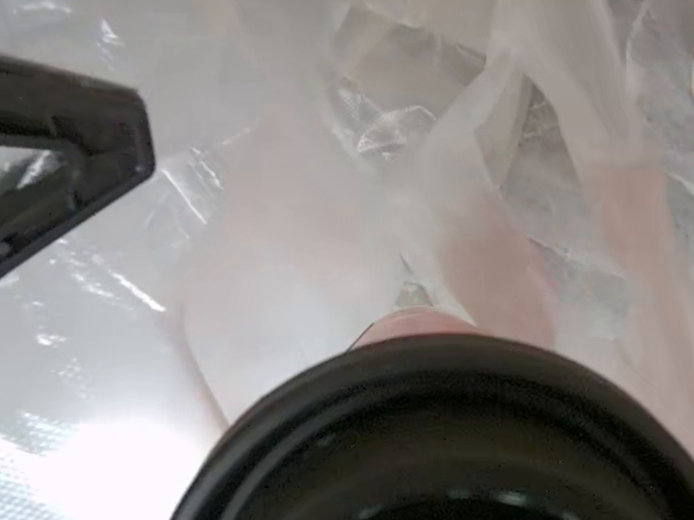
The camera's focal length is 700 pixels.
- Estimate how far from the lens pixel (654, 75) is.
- 13.2 in
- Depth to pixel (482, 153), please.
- 13.6 in
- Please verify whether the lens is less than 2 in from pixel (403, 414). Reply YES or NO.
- NO
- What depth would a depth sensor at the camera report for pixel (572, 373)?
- 3.5 in
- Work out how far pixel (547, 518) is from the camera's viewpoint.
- 3.0 in
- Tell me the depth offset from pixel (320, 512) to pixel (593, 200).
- 10.3 in
